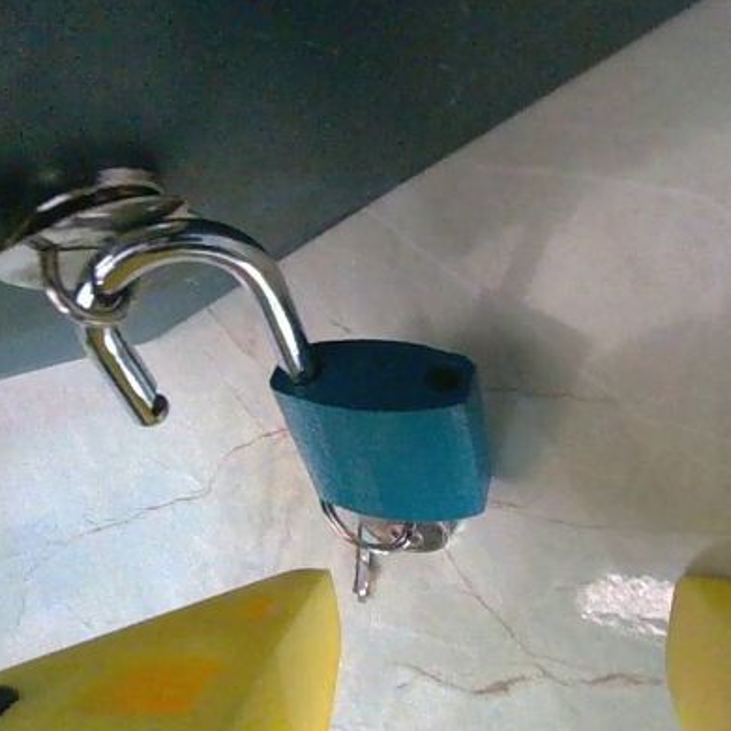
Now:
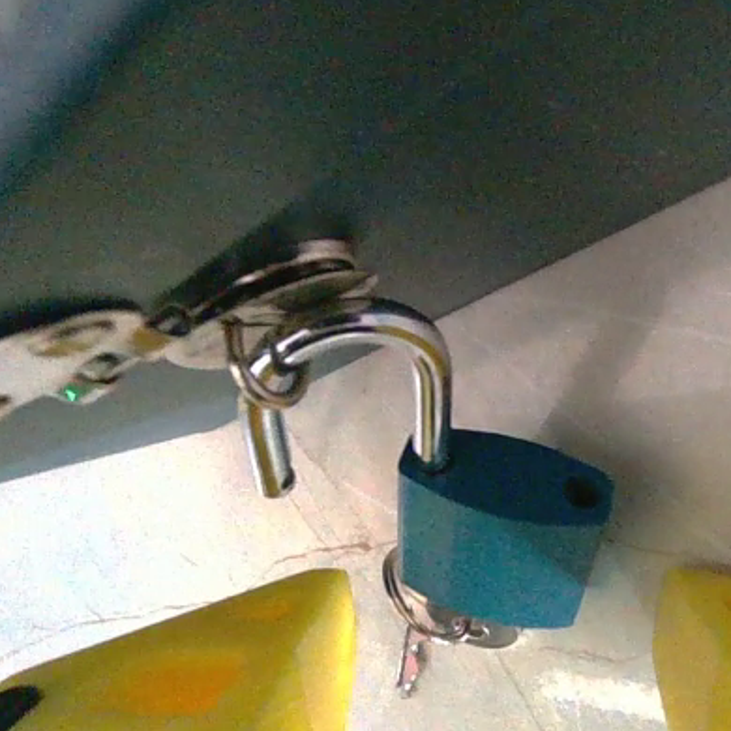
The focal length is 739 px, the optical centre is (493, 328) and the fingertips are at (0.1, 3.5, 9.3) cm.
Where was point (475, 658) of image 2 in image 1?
[420, 561]
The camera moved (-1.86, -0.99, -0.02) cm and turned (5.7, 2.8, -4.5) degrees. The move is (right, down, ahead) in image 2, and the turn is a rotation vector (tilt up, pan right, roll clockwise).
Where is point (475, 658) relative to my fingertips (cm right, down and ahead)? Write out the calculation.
Same point in image 1: (420, 561)
Lens distortion: small
Corrected for the turn = (420, 561) rotated by (-5.7, -2.8, 4.5) degrees = (358, 638)
Disparity in x = 358 - 475 = -117 px
Pixels from centre = 358 - 493 = -135 px
Depth = (focal length * move right - pixels from centre * move ahead) / disparity = (739 * (-1.86) - (-135) * (-0.02)) / (-117) = (-1374.54 - 2.7) / (-117) = -1377.24 / (-117) = 11.8 cm
Right of the camera = (x - centre x) * depth / focal length = (475 - 493) * 11.8 / 739 = -0.3 cm
Down from the camera = (y - centre y) * depth / focal length = (658 - 328) * 11.8 / 739 = 5.3 cm
From the fingertips = (right, down, depth) - fingertips = (-0.3, 5.3, 11.8) - (0.1, 3.5, 9.3) = (-0.4, 1.8, 2.5) cm
Between the fingers? no
